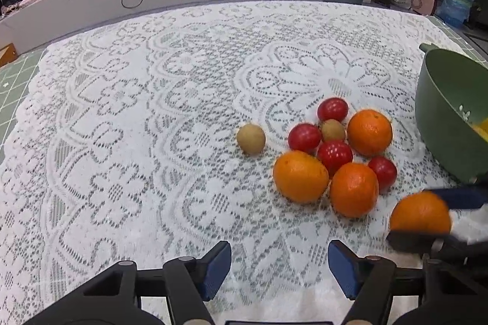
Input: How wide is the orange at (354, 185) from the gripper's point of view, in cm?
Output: roughly 3.8 cm
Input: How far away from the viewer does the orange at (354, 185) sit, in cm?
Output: 20.3 cm from the camera.
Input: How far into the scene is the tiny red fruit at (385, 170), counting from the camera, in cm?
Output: 23.1 cm from the camera.
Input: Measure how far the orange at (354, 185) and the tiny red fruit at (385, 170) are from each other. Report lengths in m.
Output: Straight line: 0.048 m.
